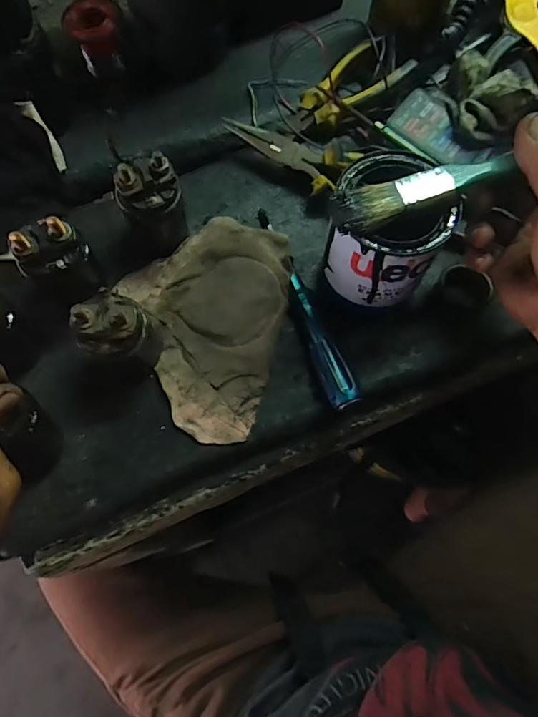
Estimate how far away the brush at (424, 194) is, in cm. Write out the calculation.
Opposite edges: (331, 217), (519, 170)
Physical size across the line of sight ≈ 12.7 cm
Size in the image = √((519 - 331)² + (217 - 170)²) = 194 px
Focal length ≈ 450 px
Depth = focal length × physical size / size in the image = 450 × 12.7 / 194 = 29.5 cm
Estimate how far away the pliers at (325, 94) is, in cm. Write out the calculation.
Opposite edges: (294, 130), (417, 62)
Physical size across the line of sight ≈ 13.2 cm
Size in the image = √((417 - 294)² + (130 - 62)²) = 141 px
Depth = focal length × physical size / size in the image = 450 × 13.2 / 141 = 42.1 cm
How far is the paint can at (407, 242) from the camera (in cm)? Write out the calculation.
Opposite edges: (390, 152), (390, 308)
Physical size across the line of sight ≈ 11.8 cm
Size in the image = 308 - 152 = 156 px
Depth = focal length × physical size / size in the image = 450 × 11.8 / 156 = 34.0 cm
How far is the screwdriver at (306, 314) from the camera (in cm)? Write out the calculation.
Opposite edges: (257, 215), (351, 405)
Physical size across the line of sight ≈ 17.5 cm
Size in the image = √((351 - 257)² + (405 - 215)²) = 212 px
Depth = focal length × physical size / size in the image = 450 × 17.5 / 212 = 37.1 cm
